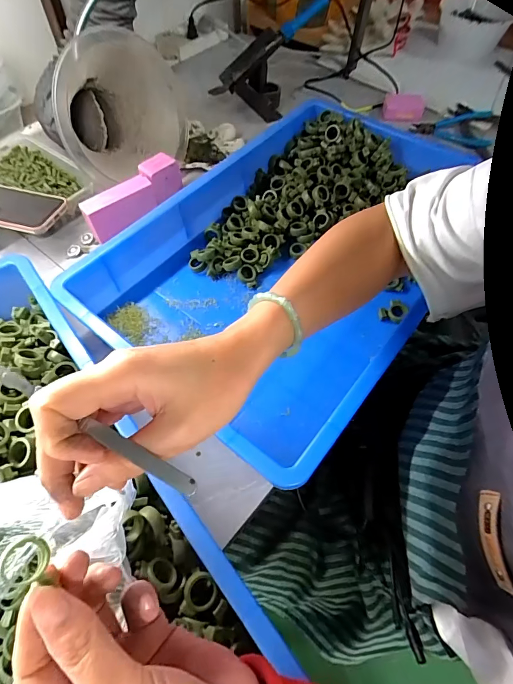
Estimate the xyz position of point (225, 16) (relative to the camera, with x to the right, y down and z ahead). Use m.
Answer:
(-0.078, -0.824, 0.964)

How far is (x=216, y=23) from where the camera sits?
0.971 metres

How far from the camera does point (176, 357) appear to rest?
213 mm

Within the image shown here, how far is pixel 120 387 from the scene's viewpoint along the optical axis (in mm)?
197

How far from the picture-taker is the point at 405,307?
0.508 meters

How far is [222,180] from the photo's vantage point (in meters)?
0.589

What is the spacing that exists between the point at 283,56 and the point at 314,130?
345mm

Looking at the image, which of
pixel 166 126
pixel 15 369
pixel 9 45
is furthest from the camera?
pixel 9 45

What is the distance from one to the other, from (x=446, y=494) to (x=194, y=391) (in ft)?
0.748

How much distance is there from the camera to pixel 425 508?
341 millimetres

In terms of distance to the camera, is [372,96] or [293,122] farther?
[372,96]

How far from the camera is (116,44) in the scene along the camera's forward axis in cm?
54.9

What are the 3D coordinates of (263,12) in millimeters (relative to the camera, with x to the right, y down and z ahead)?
(20, -885, 1024)

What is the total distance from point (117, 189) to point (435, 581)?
605 millimetres

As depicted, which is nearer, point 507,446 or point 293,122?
point 507,446

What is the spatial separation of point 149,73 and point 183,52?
0.414 metres

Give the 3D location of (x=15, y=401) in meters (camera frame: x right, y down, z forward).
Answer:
(-0.234, 0.058, 0.369)

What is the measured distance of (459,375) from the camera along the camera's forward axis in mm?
420

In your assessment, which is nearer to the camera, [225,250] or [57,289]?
[57,289]

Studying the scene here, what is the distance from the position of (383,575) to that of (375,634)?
2.54 inches

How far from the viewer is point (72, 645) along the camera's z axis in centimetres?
16.6

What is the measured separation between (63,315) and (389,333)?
1.304 feet

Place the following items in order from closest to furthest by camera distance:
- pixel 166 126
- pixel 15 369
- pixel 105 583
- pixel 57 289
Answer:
pixel 105 583 < pixel 15 369 < pixel 57 289 < pixel 166 126
